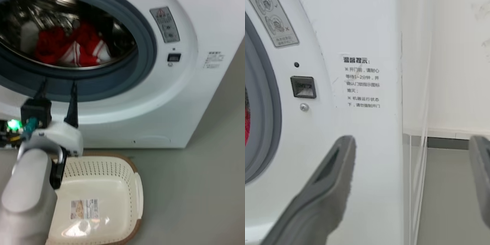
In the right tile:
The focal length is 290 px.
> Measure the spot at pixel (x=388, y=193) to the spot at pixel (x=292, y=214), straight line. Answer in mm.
249 mm
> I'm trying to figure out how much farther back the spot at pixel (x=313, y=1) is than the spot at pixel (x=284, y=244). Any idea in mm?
159 mm
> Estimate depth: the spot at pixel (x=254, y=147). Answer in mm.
354 mm
